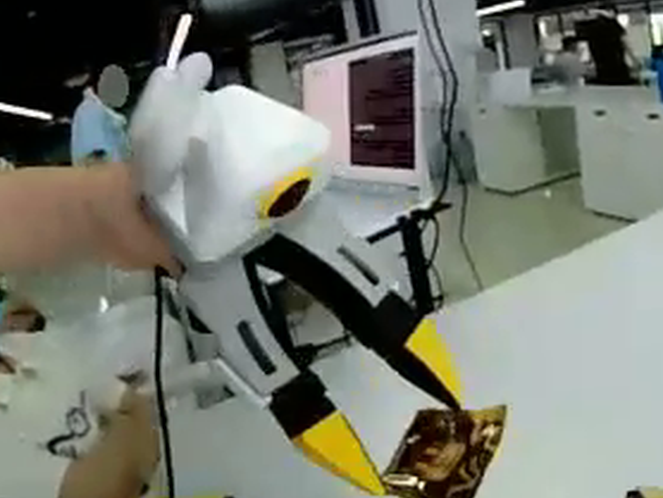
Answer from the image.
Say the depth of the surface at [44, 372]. 69.2 cm.
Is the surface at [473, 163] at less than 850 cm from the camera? Yes.
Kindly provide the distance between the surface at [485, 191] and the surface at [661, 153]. 182.8 cm.
